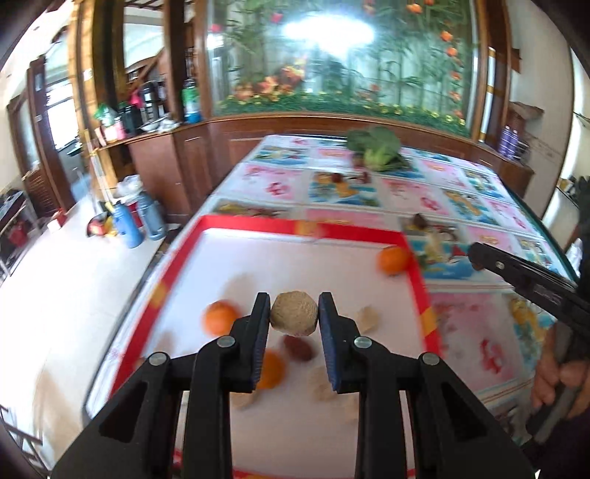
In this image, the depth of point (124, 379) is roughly 12.6 cm.
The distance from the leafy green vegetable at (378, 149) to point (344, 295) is 36.1 cm.
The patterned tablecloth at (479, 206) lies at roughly 37.3 cm from the camera.
